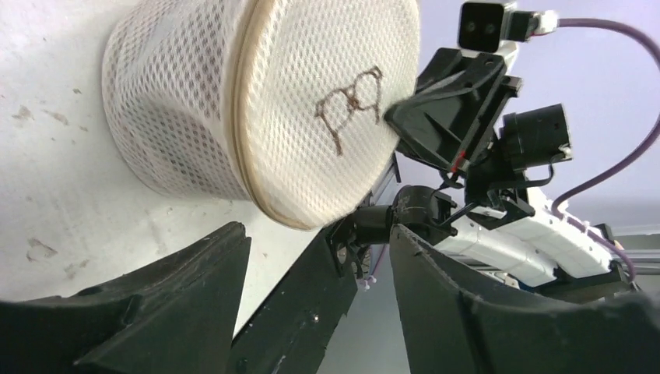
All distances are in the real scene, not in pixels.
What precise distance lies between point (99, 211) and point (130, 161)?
3.6cm

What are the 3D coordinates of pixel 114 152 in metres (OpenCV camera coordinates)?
(-0.140, -0.025, 0.218)

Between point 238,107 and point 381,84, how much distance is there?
101 mm

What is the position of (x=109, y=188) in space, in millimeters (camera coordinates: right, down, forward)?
(-140, -1, 213)

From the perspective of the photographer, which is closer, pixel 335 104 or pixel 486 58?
pixel 335 104

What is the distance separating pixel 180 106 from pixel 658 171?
2.872 ft

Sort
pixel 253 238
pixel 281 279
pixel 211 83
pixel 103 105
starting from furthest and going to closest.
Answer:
pixel 281 279
pixel 253 238
pixel 103 105
pixel 211 83

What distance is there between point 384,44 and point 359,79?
0.026 m

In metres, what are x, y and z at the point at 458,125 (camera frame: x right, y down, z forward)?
(0.106, -0.053, 0.272)

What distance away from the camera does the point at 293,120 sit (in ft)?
0.529

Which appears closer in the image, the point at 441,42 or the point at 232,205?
the point at 232,205

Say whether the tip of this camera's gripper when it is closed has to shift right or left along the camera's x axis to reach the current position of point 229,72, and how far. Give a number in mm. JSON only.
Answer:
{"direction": "left", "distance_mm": 34}

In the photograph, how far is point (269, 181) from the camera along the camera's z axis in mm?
163

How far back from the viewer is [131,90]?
184 mm

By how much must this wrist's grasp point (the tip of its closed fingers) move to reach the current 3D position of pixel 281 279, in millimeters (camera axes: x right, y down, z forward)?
(-47, 81, 225)

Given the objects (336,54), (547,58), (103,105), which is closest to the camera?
(336,54)

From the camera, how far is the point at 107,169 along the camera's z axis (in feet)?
0.702

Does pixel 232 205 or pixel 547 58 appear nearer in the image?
pixel 232 205

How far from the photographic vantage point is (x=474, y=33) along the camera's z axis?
0.995 ft

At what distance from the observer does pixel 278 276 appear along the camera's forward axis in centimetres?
36.6

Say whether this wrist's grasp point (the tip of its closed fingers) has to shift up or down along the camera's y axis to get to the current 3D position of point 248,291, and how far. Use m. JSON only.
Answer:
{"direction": "down", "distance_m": 0.078}

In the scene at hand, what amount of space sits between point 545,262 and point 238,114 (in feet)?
1.684

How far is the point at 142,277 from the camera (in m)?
0.084

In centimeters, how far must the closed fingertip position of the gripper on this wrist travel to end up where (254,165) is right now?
4.0

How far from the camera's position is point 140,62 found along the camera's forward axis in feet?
0.585

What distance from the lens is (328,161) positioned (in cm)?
19.0

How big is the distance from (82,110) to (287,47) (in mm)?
146
